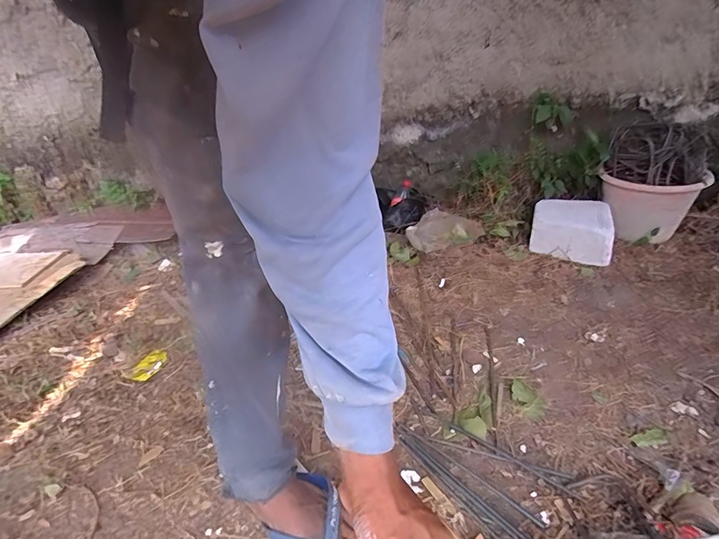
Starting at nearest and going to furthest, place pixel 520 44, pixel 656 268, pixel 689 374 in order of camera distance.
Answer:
pixel 689 374, pixel 656 268, pixel 520 44

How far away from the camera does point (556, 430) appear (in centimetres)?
67.9

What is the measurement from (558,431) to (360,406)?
51.8cm

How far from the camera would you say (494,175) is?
1.292m

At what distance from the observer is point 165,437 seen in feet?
2.203

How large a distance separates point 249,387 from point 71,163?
1522 mm

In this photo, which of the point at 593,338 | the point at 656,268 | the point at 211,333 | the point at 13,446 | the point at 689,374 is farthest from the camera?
the point at 656,268

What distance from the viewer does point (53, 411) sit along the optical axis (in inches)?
29.38

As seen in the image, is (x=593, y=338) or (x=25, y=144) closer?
(x=593, y=338)

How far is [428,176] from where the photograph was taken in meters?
1.439

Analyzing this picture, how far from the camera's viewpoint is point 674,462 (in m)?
0.603

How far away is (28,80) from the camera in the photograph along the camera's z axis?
1387 millimetres

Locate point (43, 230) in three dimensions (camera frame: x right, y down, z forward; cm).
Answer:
(-113.3, -14.1, 145.8)

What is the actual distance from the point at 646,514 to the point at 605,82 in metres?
1.155

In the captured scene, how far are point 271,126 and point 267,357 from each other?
0.302 m

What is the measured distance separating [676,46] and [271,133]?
1.449m

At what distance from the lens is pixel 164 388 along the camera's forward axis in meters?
0.798

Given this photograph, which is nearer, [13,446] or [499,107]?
[13,446]

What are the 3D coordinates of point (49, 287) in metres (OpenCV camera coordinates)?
(-0.861, 0.051, 1.130)

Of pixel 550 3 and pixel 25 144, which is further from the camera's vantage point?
pixel 25 144

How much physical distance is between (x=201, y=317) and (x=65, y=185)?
1527mm

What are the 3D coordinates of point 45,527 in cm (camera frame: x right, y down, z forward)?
(-41.9, 34.3, 54.2)

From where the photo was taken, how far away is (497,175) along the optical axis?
1284mm
